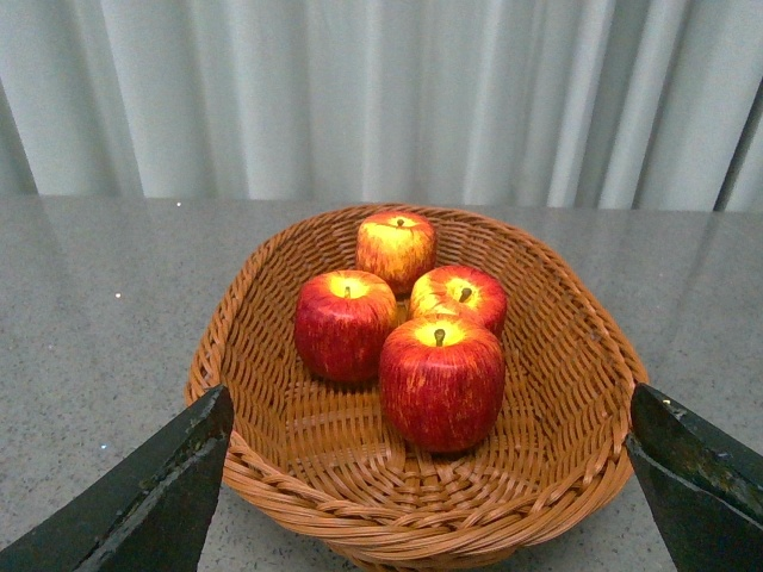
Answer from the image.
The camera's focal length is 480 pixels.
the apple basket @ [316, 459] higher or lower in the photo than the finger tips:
Lower.
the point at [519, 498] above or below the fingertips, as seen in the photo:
Below.
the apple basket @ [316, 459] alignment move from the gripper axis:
Left: 44mm; down: 140mm.
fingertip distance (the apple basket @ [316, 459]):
179mm.
